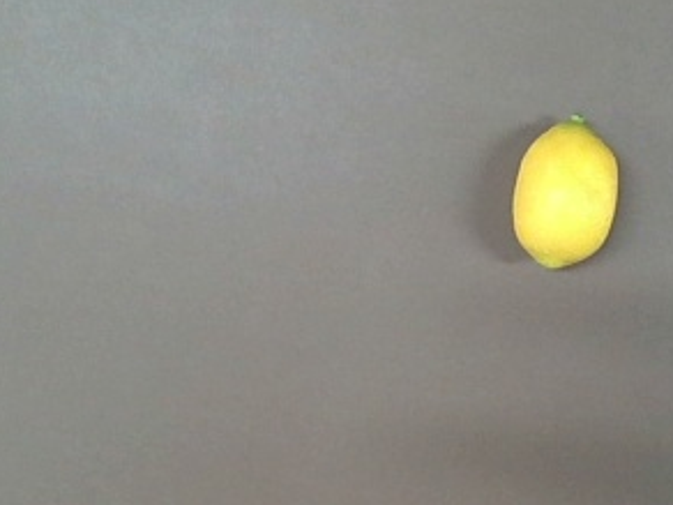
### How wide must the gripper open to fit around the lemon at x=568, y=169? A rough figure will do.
6 cm.

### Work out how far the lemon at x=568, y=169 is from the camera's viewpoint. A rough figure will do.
53 cm.

